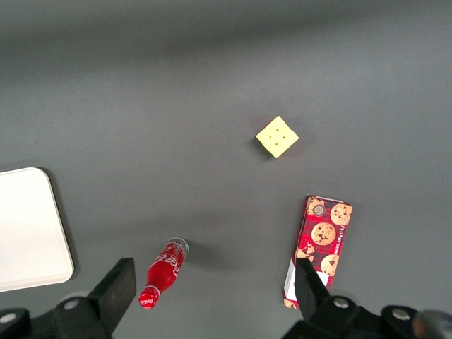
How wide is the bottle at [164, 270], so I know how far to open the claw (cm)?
I'd estimate 5.0 centimeters.
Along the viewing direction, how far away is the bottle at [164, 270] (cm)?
48.3 centimeters or so.
